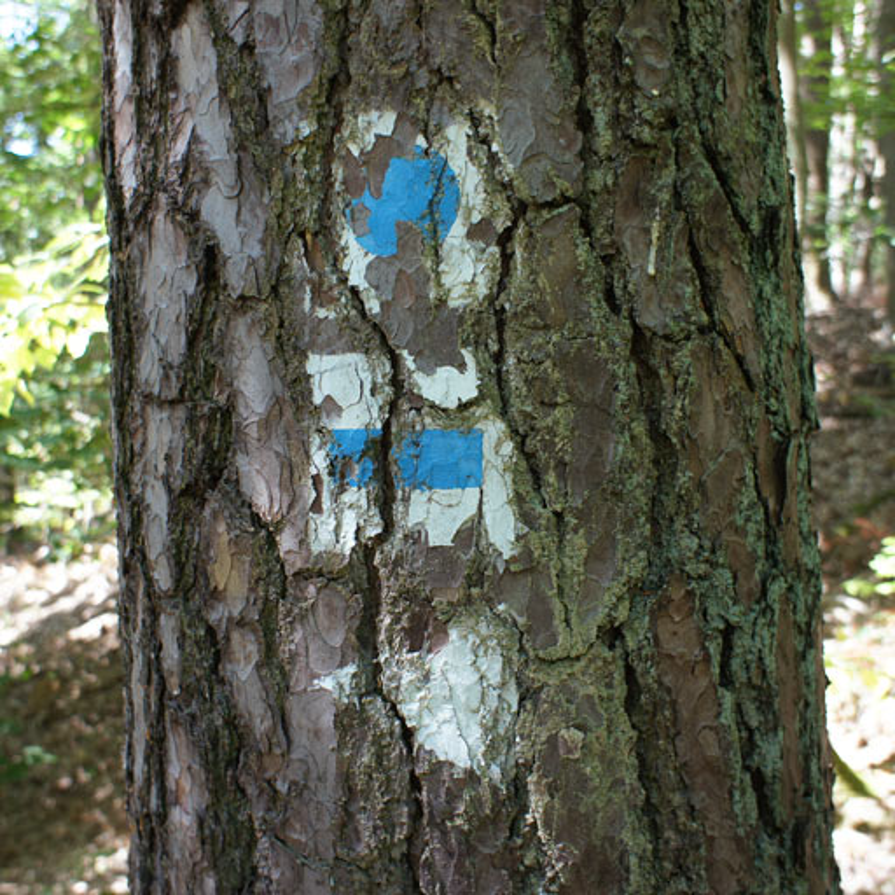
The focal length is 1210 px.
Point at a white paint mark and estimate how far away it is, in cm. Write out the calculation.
Pixel: (457, 247)
Edges: (392, 112), (464, 305)
Size in pixels = sqrt((464 - 392)^2 + (305 - 112)^2) = 206 px
True size: about 10.8 cm
Distance from the camera = focal length * true size / size in pixels = 1210 * 10.8 / 206 = 63.4 cm
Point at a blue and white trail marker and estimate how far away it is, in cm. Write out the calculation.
Pixel: (413, 458)
Edges: (331, 455), (481, 462)
Size in pixels = sqrt((481 - 331)^2 + (462 - 455)^2) = 150 px
True size: about 8.0 cm
Distance from the camera = focal length * true size / size in pixels = 1210 * 8.0 / 150 = 64.5 cm
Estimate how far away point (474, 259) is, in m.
0.636
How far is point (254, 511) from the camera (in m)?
0.670
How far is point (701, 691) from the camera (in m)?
0.666
